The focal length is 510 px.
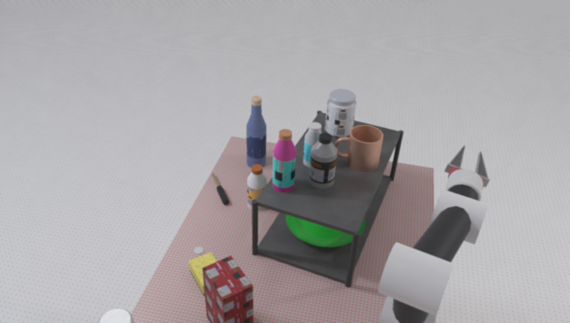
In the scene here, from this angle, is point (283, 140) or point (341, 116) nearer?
point (283, 140)

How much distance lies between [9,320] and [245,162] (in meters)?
1.270

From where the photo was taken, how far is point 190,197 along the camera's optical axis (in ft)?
8.881

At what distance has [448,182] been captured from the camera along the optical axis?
1122 mm

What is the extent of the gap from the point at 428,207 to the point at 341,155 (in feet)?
1.105

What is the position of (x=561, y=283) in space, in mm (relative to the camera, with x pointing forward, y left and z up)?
(2317, -1256, -554)

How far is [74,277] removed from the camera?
225.2cm

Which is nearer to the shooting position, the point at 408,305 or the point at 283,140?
the point at 408,305

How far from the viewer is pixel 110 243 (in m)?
2.420

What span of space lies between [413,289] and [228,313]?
0.401 metres

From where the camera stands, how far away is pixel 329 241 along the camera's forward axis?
130.1 centimetres

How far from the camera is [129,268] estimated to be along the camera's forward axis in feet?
7.563

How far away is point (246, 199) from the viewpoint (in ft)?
4.771

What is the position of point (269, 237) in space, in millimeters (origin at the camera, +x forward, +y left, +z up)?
(1322, 39, -196)

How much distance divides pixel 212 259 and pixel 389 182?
597 millimetres

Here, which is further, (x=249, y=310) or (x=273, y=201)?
(x=273, y=201)

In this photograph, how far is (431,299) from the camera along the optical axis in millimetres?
761

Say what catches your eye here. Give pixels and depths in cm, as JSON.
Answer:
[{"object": "bottle", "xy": [322, 162], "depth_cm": 118.5}, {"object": "screwdriver", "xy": [221, 192], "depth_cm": 144.9}, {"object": "mug", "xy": [362, 151], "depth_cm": 125.4}]
